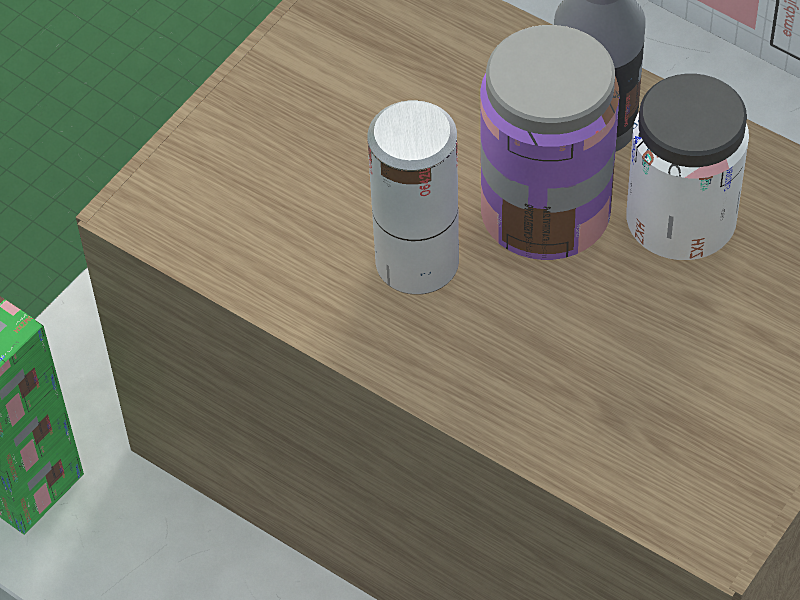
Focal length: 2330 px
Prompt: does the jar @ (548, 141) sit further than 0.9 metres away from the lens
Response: yep

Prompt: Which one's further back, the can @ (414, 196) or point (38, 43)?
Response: point (38, 43)

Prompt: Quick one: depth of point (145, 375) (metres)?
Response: approx. 1.62 metres

